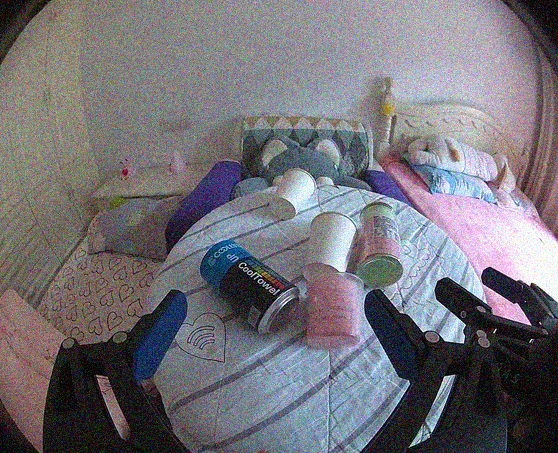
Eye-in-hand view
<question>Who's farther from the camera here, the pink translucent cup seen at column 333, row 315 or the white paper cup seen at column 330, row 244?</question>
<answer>It's the white paper cup.</answer>
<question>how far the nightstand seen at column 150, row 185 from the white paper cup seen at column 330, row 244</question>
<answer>Best guess: 1237 mm.</answer>
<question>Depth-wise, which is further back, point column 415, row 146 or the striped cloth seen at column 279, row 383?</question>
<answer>That would be point column 415, row 146.</answer>
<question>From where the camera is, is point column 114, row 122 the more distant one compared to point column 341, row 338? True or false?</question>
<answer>true</answer>
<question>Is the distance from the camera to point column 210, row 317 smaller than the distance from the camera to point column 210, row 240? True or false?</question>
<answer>true</answer>
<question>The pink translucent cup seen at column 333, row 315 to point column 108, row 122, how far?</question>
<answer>Straight line: 1891 mm.</answer>
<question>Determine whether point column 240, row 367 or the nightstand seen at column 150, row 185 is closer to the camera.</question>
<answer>Point column 240, row 367 is in front.</answer>
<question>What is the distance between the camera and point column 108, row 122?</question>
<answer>1149 mm.</answer>
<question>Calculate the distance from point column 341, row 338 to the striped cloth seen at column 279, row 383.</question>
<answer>Roughly 77 mm in a straight line.</answer>
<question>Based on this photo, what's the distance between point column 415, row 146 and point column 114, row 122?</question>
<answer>roughly 2067 mm</answer>
